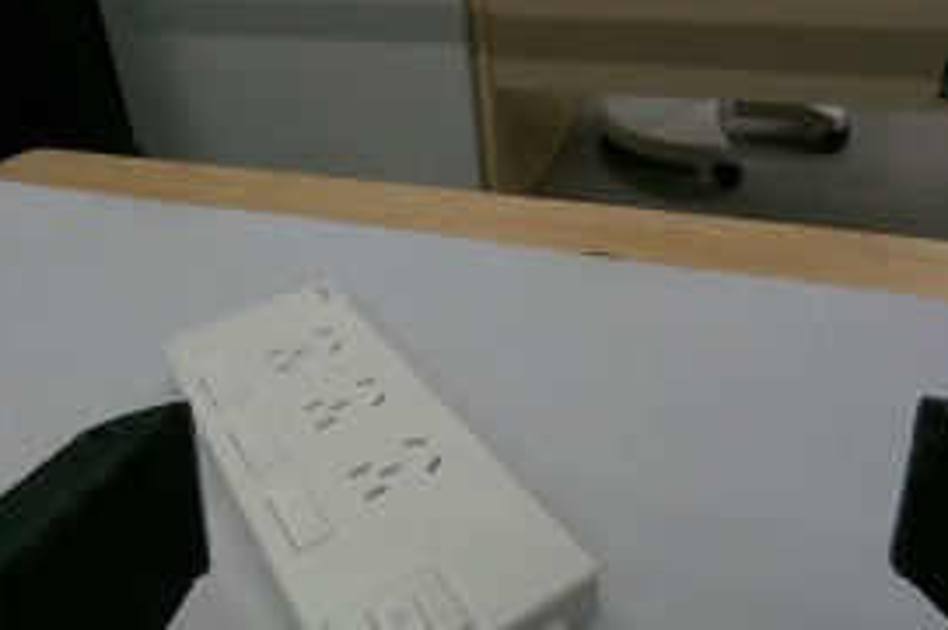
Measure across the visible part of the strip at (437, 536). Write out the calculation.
Real size ≈ 8.5 cm
Opposite edges: (294, 611), (527, 491)
Size in the image = √((527 - 294)² + (611 - 491)²) = 262 px
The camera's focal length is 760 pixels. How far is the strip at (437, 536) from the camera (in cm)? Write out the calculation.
Depth = focal length · real size / size in the image = 760 · 8.5 / 262 = 24.7 cm
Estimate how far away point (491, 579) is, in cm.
23.4
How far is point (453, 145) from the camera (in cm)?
155.8
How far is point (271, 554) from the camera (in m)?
0.25
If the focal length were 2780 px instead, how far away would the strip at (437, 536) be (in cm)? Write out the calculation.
Depth = focal length · real size / size in the image = 2780 · 8.5 / 262 = 90.2 cm
